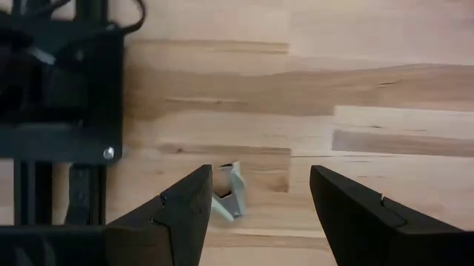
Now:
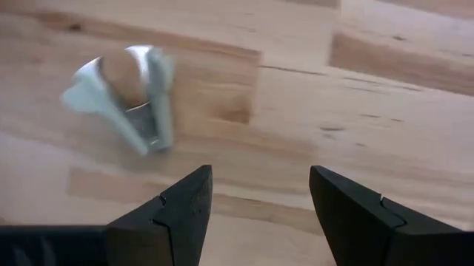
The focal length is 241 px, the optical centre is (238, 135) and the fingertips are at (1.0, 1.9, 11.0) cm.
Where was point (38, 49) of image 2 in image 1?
[161, 166]
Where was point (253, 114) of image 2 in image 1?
[290, 186]
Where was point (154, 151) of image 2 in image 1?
[235, 218]
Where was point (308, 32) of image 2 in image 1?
[317, 132]
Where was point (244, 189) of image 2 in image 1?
[291, 231]
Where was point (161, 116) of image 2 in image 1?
[238, 198]
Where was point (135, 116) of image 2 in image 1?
[225, 201]
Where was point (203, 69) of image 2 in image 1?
[257, 164]
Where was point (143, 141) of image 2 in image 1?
[230, 214]
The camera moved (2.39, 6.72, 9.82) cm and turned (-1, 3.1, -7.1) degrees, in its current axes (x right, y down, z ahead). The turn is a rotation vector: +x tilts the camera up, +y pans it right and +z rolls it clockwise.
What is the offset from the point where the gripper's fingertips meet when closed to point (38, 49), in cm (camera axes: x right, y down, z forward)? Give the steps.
Same point in image 1: (161, 166)
Lens distortion: small
With the camera's turn undone = (161, 166) rotated by (1, -3.1, 7.1) degrees = (143, 152)
Shift in x = 143 - 38 = 105 px
Pixels from centre = 143 - 238 = -95 px
Depth = (focal length * move right - pixels from centre * move ahead) / shift = (241 * 2.39 - (-95) * 9.82) / 105 = (575.99 - (-932.9)) / 105 = 1508.89 / 105 = 14.4 cm
Right of the camera ~ -12.2 cm
Down from the camera ~ -5.2 cm
Offset = (right, down, depth) - fingertips = (-12.2, -5.2, 14.4) - (1.0, 1.9, 11.0) = (-13.2, -7.1, 3.4) cm
Would the fingertips close on that exact spot? no
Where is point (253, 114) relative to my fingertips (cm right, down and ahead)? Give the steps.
Same point in image 1: (290, 186)
Lens distortion: small
With the camera's turn undone = (290, 186) rotated by (1, -3.1, 7.1) degrees = (270, 186)
Shift in y = 186 - 114 = 72 px
Pixels from centre = 186 - 135 = 51 px
Depth = (focal length * move down - pixels from centre * move ahead) / shift = (241 * 6.72 - 51 * 9.82) / 72 = (1619.52 - 500.82) / 72 = 1118.7 / 72 = 15.5 cm
Right of the camera = (x - centre x) * depth / focal length = (253 - 238) * 15.5 / 241 = 1.0 cm
Down from the camera = (y - centre y) * depth / focal length = (114 - 135) * 15.5 / 241 = -1.4 cm
Offset = (right, down, depth) - fingertips = (1.0, -1.4, 15.5) - (1.0, 1.9, 11.0) = (0.0, -3.3, 4.5) cm
Would the fingertips close on that exact spot? no
